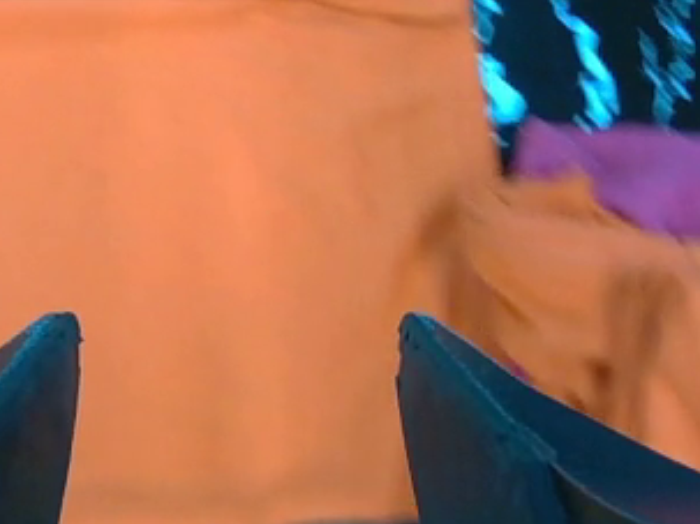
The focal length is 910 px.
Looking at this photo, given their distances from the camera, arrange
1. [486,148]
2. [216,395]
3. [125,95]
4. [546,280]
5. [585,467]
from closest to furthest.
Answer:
[585,467] → [546,280] → [216,395] → [125,95] → [486,148]

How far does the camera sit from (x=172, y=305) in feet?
1.113

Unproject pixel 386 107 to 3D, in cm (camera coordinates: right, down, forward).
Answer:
(1.5, -6.6, 38.6)

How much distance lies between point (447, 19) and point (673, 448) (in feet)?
0.685

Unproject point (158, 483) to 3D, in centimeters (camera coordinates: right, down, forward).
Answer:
(-6.9, 7.9, 32.1)

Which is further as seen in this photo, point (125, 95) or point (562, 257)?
point (125, 95)

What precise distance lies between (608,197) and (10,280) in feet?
0.710

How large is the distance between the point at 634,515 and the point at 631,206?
0.259 metres

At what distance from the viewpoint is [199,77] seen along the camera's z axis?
367 millimetres

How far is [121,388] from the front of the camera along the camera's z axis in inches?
12.85

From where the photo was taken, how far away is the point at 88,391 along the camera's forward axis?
323 millimetres

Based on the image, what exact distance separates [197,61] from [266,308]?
4.24 inches

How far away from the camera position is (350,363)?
1.148ft

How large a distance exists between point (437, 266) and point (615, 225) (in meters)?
0.078

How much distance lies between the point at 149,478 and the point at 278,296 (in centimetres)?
8.3

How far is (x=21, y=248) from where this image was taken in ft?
1.082

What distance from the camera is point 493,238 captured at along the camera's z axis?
1.022 ft

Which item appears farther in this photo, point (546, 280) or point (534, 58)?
point (534, 58)

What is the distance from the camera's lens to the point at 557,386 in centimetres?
30.8

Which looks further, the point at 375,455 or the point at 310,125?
the point at 310,125

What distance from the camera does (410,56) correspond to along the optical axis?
0.396 meters

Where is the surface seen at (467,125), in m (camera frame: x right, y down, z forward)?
(0.050, -0.059, 0.394)

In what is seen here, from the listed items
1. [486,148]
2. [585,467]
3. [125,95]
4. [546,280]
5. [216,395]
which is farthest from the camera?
[486,148]
